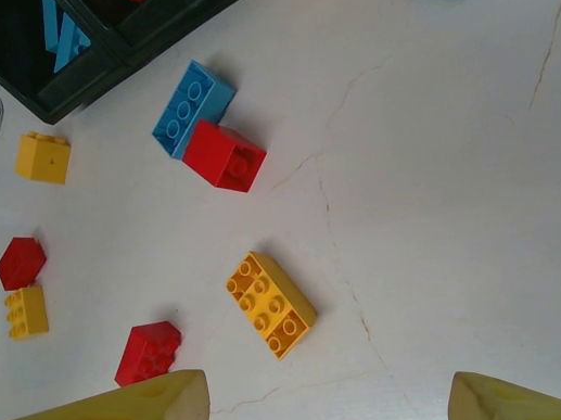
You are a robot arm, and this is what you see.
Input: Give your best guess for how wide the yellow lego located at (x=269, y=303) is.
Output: 36mm
